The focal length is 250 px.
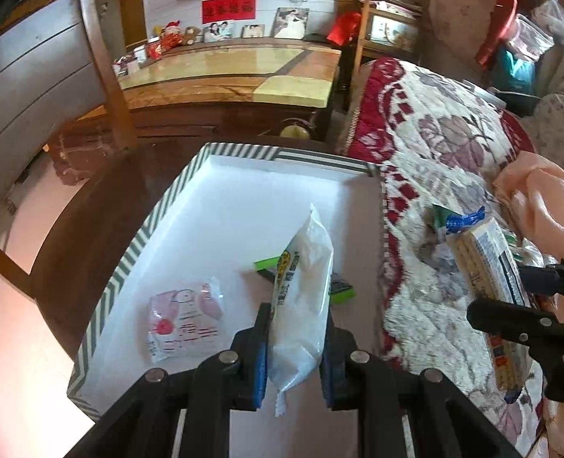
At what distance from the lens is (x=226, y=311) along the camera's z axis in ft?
0.633

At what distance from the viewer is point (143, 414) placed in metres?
0.046

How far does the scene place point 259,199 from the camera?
0.276m

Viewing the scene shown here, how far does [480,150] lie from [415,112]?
17.1cm

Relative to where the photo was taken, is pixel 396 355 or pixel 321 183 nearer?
pixel 396 355

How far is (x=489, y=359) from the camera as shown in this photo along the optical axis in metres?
0.157

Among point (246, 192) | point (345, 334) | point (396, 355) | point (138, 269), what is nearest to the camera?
point (345, 334)

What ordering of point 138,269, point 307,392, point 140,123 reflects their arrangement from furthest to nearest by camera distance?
point 140,123
point 138,269
point 307,392

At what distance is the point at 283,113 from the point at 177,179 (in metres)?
0.380

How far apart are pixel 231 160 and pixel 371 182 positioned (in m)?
0.177

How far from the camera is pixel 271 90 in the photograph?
1.605ft

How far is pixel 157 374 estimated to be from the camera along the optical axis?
6.4 cm

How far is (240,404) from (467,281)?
0.123m

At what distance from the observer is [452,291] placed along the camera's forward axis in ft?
0.655

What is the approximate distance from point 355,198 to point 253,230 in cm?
12.3

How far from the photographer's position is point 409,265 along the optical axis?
0.229 meters

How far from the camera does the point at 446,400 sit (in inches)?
1.82

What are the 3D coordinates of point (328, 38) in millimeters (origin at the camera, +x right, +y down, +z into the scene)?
(265, -1182, 1151)

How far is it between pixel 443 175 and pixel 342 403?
406mm

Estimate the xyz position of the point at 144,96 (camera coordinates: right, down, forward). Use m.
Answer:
(-0.399, -0.390, 0.553)

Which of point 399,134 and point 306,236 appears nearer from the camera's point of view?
point 306,236

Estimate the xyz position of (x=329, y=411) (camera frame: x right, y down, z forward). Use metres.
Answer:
(0.033, 0.132, 0.140)

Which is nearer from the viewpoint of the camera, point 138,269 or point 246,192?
point 138,269
